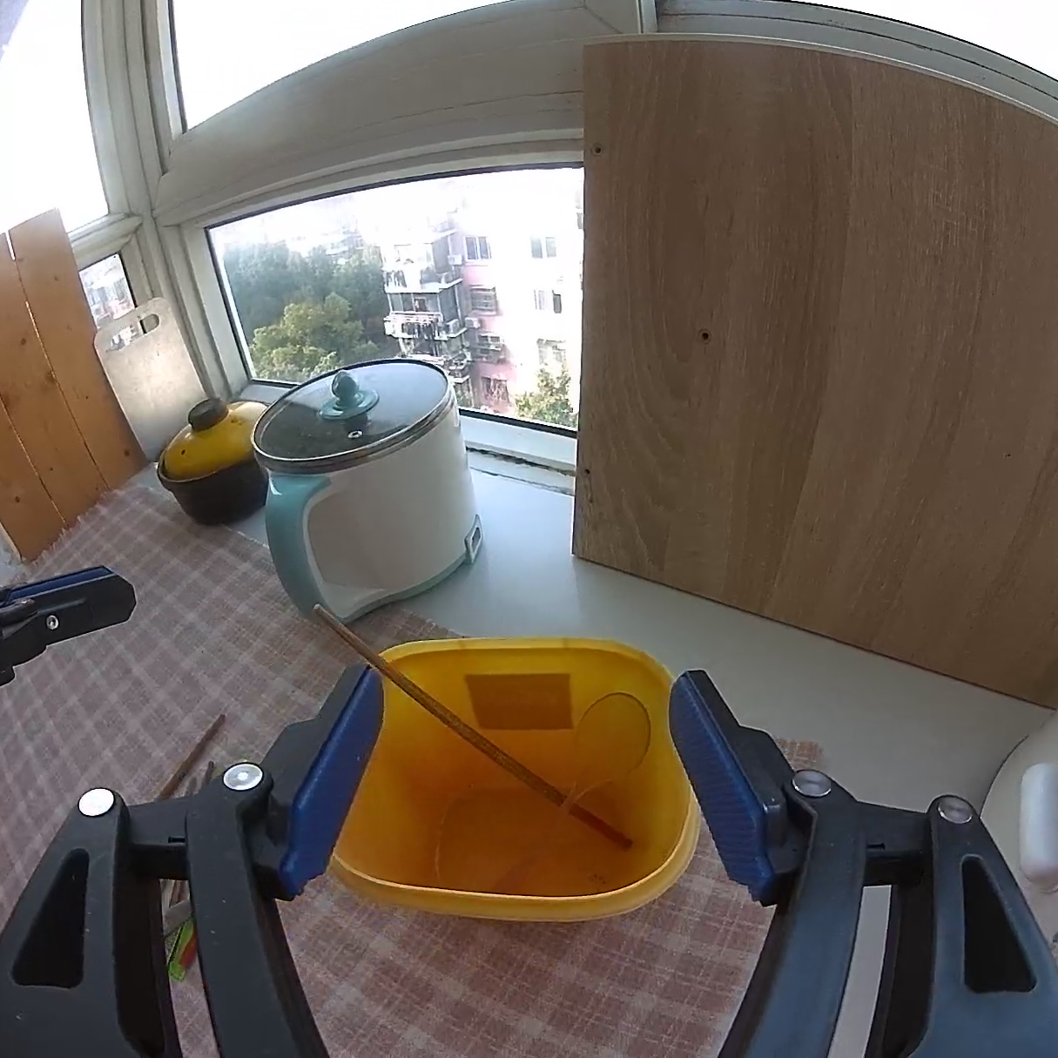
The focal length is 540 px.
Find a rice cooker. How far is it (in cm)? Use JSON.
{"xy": [368, 502], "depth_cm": 36.9}
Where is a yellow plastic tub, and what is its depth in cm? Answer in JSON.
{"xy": [523, 694], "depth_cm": 25.1}
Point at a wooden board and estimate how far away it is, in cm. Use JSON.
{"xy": [896, 387], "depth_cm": 26.4}
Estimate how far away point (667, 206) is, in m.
0.29
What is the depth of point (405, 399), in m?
0.40
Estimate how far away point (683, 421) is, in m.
0.36
